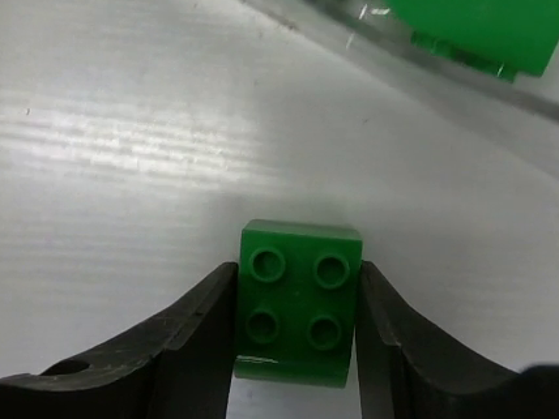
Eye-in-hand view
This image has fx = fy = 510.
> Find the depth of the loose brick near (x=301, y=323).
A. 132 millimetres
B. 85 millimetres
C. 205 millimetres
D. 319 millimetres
A. 132 millimetres
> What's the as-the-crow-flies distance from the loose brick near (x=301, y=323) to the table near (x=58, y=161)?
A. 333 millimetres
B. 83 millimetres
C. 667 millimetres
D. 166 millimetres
B. 83 millimetres
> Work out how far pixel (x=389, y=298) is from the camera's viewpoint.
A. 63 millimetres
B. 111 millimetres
B. 111 millimetres
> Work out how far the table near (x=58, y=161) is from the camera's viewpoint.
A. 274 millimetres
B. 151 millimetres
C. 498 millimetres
B. 151 millimetres
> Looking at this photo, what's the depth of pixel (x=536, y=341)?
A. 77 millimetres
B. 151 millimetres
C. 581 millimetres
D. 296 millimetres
B. 151 millimetres
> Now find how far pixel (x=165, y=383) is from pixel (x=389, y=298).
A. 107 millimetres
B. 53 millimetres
B. 53 millimetres
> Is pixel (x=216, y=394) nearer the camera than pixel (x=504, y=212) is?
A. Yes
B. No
A. Yes
